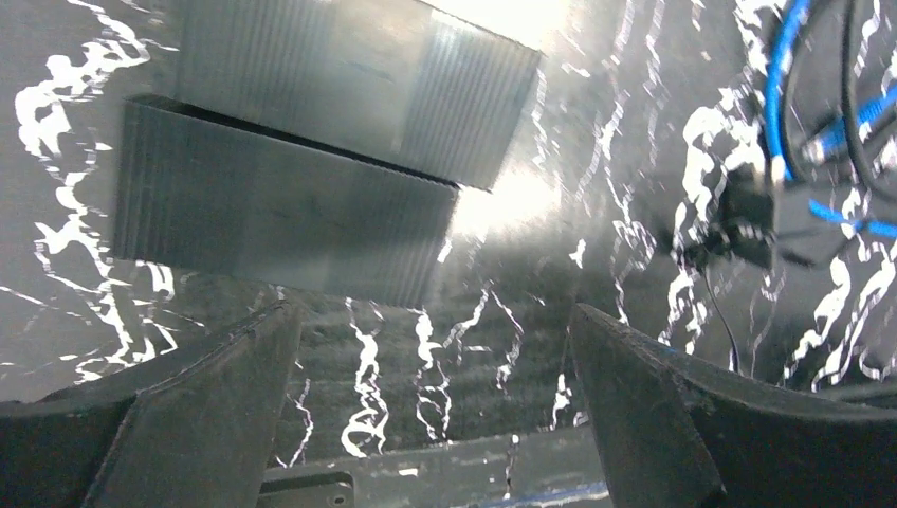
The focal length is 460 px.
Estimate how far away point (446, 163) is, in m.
0.205
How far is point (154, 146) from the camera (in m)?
0.175
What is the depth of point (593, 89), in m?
0.235
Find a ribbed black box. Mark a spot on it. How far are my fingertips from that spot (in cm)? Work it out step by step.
Where the fingertips would meet: pixel (432, 313), depth ≈ 14.9 cm
Ribbed black box: pixel (248, 205), depth ≈ 19.2 cm
Ahead = object depth - fingertip depth = 19.2 - 14.9 = 4.3 cm
Right of the fingertips ≈ -7.9 cm
Down from the fingertips ≈ -4.0 cm
Distance = √(ahead² + right² + down²) = √(4.3² + (-7.9)² + (-4.0)²) = 9.8 cm
